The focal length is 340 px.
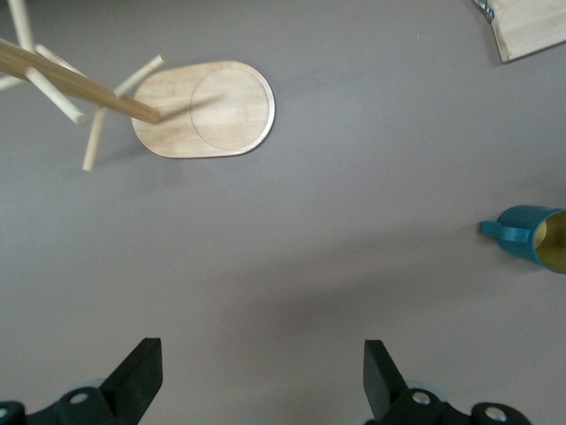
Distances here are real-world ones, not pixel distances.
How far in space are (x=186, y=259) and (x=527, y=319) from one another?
21.06 inches

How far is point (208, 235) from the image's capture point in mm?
537

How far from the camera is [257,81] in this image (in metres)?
0.495

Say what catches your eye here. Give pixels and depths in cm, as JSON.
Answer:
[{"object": "cup", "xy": [530, 237], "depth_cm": 42.1}, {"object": "rack", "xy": [203, 108], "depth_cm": 50.7}]

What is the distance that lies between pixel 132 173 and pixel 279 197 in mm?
235

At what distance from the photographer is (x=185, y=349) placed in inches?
22.17

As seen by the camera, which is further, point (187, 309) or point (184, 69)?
point (187, 309)

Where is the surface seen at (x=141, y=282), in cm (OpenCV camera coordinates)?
(-23.4, 10.6, 55.4)

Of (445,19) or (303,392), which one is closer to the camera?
(445,19)

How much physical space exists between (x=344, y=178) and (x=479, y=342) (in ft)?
1.083

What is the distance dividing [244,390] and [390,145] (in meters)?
0.454

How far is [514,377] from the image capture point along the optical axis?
0.530m

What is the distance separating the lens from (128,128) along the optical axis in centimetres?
52.6

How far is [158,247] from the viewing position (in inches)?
21.48

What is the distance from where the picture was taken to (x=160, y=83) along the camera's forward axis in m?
0.507

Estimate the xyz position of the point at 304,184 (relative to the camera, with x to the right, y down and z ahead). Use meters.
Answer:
(0.028, -0.048, 0.517)

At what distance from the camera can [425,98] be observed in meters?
0.490
